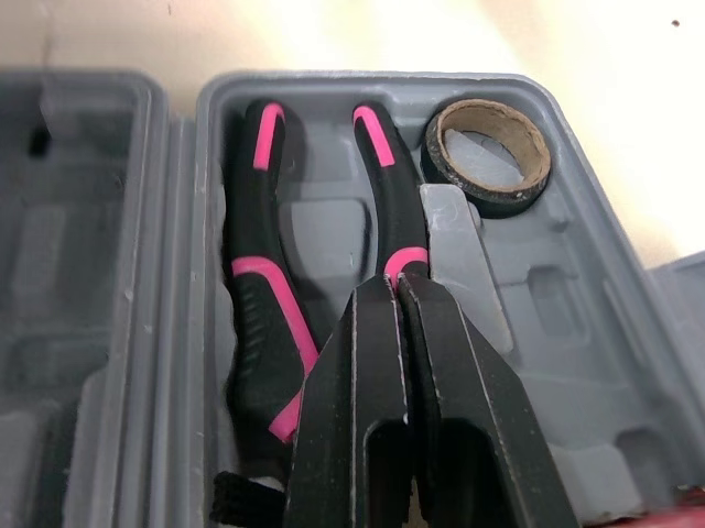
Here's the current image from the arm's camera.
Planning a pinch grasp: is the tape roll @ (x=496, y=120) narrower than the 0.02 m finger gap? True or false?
False

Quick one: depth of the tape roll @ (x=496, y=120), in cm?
Roughly 14.0 cm from the viewpoint.

